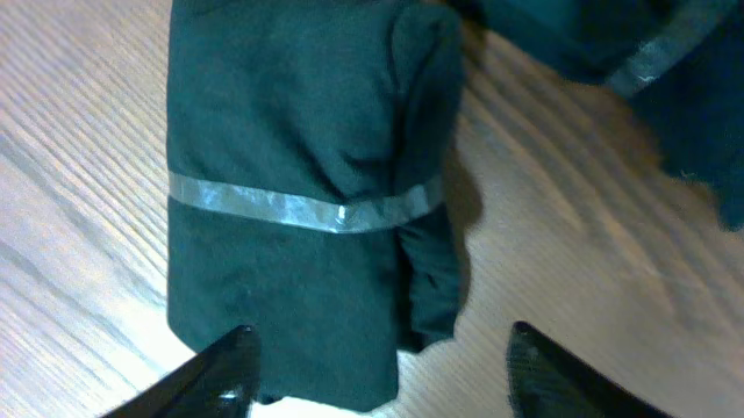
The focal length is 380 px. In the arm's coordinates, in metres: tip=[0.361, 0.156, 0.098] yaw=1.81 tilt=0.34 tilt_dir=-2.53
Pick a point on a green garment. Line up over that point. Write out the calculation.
Green garment: pixel (316, 81)
Where the gripper would land: (390, 273)
Gap right in the image ~ -0.029 m
Gap up in the image ~ 0.075 m
Image right, in the arm's axes = (cos(yaw), sin(yaw)) = (cos(1.81), sin(1.81)) = (-0.237, 0.972)
Image up, in the arm's axes = (-sin(yaw), cos(yaw)) = (-0.972, -0.237)
Move = gap right * image right + gap up * image up = -0.029 * (-0.237, 0.972) + 0.075 * (-0.972, -0.237) = (-0.066, -0.046) m
New position = tip + move = (0.361, 0.156) + (-0.066, -0.046) = (0.295, 0.110) m
Distance to move = sqrt((-0.066)**2 + (-0.046)**2) = 0.080 m
Lined up before the move (within 0.02 m)? 0.080 >= 0.02, so no
